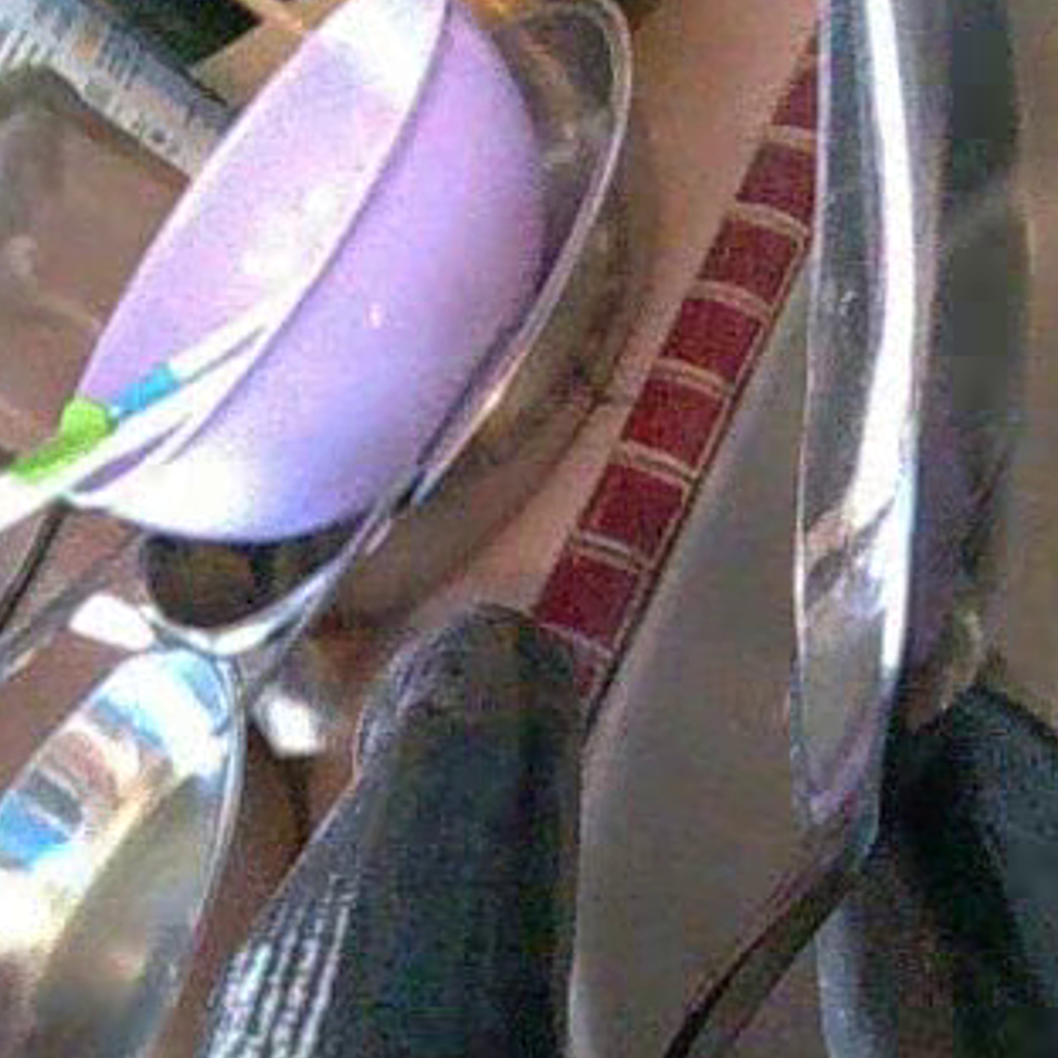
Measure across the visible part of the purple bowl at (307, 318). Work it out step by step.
Actual size ≈ 12.2 cm
Edge pixels: (159, 531), (495, 50)
Apparent size = √((495 - 159)² + (531 - 50)²) = 587 px
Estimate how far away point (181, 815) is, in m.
0.314
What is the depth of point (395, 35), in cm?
31.4
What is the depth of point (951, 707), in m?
0.077
